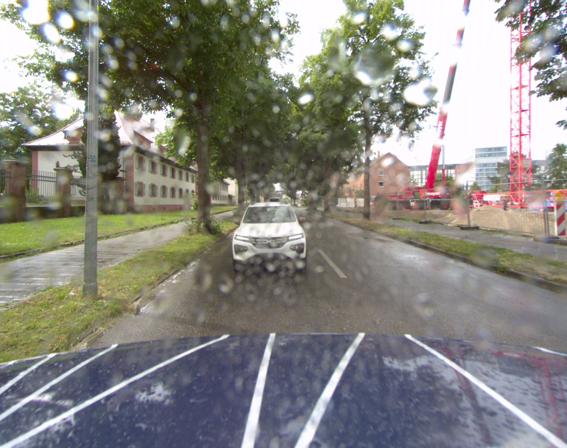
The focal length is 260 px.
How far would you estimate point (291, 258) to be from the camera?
5448 mm

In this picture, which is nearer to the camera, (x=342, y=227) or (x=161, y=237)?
(x=161, y=237)

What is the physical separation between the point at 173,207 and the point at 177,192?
2.84 metres

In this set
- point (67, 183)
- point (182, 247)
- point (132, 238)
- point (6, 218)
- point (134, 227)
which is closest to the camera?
point (182, 247)

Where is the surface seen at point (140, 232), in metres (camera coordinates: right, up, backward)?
(-6.65, -0.36, -12.04)

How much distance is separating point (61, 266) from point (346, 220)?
16999 millimetres

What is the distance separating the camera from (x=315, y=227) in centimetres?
1622

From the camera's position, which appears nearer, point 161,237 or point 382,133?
point 161,237

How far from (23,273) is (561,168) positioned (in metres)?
116

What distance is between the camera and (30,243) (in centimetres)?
823

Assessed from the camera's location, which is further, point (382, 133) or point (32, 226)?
point (382, 133)

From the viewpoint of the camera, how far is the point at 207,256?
8183 mm

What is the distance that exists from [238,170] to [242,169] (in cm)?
36

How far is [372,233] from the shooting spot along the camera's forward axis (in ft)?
43.7

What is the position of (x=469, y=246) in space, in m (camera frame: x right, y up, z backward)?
(5.90, -0.68, -8.71)

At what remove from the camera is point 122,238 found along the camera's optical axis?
1050 centimetres

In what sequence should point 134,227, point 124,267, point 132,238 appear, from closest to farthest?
1. point 124,267
2. point 132,238
3. point 134,227

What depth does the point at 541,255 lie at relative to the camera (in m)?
7.44

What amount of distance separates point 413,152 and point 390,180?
158 ft

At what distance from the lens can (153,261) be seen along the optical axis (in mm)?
6850

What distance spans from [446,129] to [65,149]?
175ft

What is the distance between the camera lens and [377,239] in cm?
1157

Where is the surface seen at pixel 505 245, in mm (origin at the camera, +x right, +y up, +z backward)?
(7282, -672, -9041)
